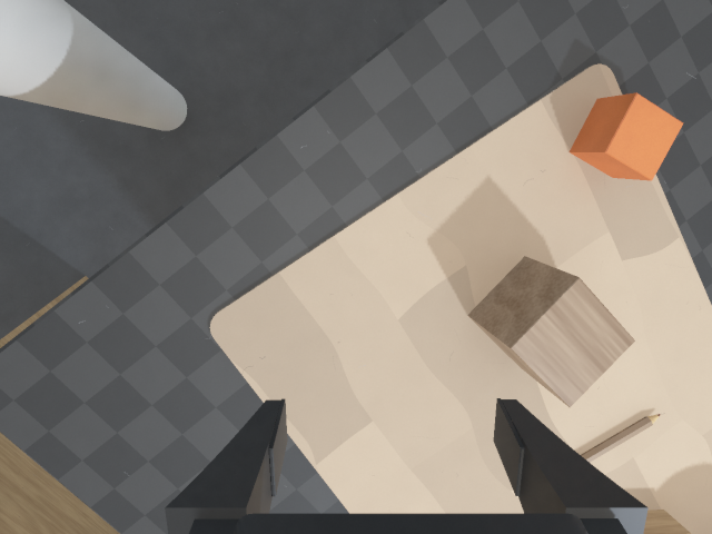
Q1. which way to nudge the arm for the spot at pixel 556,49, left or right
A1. right

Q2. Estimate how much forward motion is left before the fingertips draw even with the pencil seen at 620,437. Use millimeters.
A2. approximately 182mm

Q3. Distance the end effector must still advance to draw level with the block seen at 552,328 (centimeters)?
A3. approximately 12.0cm

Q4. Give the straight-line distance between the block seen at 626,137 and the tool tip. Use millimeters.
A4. approximately 228mm

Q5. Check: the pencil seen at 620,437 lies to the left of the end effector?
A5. no

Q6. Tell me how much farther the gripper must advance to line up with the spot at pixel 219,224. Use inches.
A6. approximately 6.0in

